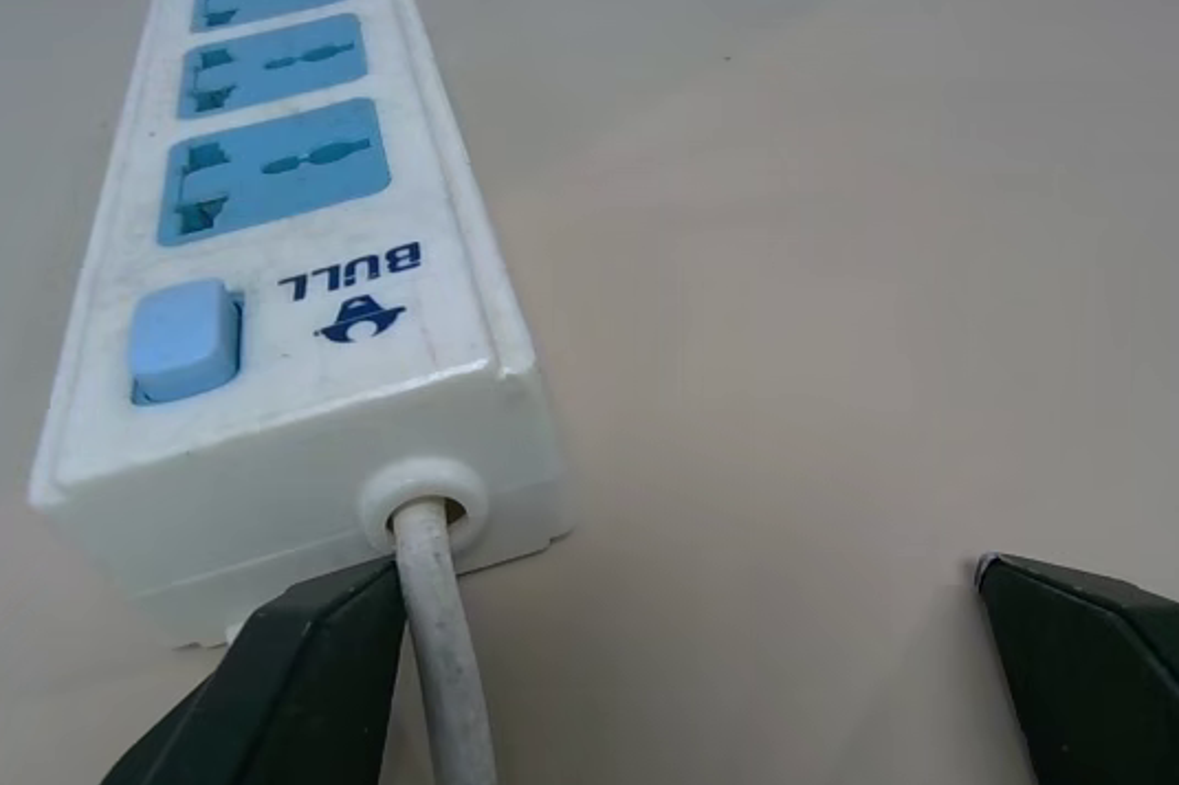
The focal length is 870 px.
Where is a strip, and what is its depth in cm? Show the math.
Location: (302, 317)
Opposite edges: (60, 352), (492, 229)
Size in pixels = √((492 − 60)² + (352 − 229)²) = 449 px
Actual size ≈ 5.4 cm
Distance from the camera = focal length × actual size ÷ size in pixels = 870 × 5.4 ÷ 449 = 10.5 cm
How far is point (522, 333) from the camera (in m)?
0.100
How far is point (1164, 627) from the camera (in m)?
0.073
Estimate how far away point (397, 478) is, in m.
0.100
